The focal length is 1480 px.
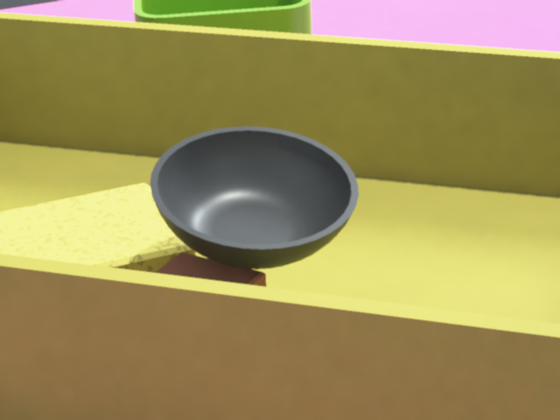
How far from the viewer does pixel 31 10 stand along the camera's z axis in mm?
1039

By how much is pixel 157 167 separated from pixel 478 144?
197mm

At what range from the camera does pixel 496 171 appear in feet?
2.423

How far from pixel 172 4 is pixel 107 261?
317mm

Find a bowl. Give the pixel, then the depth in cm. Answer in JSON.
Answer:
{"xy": [254, 195], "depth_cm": 63.3}

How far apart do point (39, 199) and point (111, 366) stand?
0.754 feet

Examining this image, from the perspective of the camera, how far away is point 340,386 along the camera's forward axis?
514 millimetres

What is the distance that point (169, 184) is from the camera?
0.612 m

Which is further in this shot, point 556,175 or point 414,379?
point 556,175

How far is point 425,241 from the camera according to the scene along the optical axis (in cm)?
69.7

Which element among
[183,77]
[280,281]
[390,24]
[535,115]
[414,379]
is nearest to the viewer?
[414,379]

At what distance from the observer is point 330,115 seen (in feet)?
2.474

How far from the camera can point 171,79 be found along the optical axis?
2.541ft

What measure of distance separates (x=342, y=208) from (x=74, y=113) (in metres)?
0.246

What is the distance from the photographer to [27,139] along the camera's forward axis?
820 millimetres

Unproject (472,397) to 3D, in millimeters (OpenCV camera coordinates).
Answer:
(65, 63, 499)

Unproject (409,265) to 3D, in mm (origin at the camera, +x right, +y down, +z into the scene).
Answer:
(59, 25, 676)
